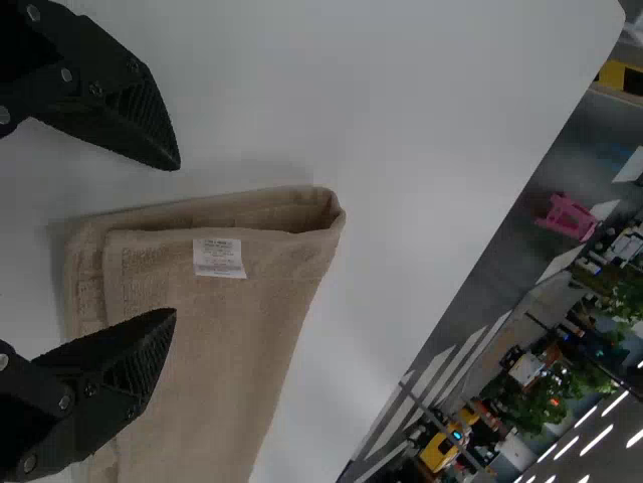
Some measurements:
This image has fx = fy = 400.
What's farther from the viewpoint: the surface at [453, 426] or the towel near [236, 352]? The surface at [453, 426].
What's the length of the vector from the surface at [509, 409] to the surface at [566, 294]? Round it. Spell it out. Three hundred forty centimetres.
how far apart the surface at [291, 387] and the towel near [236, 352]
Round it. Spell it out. Sixteen centimetres.
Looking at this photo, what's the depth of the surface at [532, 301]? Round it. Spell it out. Six hundred thirty-six centimetres.
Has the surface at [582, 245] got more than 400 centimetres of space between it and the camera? Yes.
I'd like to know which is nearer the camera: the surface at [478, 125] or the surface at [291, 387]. The surface at [478, 125].
